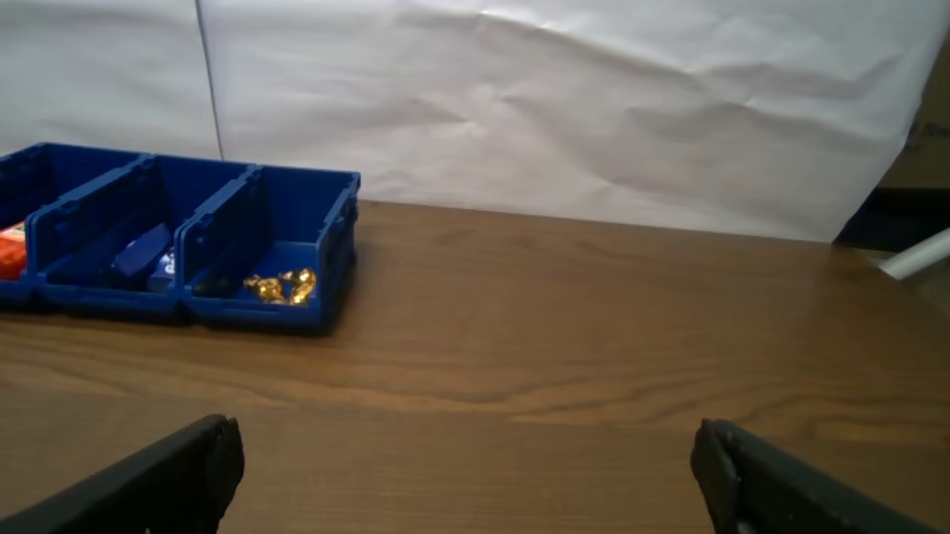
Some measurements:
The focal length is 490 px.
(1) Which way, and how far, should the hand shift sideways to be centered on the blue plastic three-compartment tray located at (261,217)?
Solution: left 8.0 inches
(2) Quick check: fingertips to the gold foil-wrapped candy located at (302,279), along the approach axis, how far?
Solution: 11.4 inches
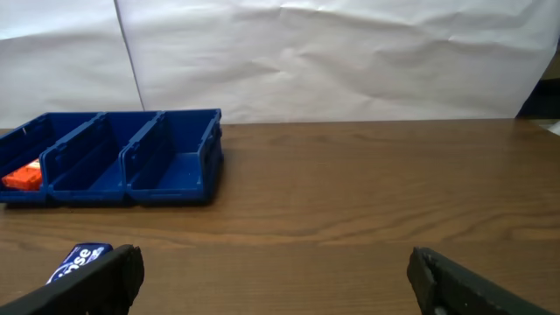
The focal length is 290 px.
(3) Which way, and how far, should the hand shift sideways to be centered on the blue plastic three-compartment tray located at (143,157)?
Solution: left 7.4 inches
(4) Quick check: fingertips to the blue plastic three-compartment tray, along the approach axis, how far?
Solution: 10.4 inches
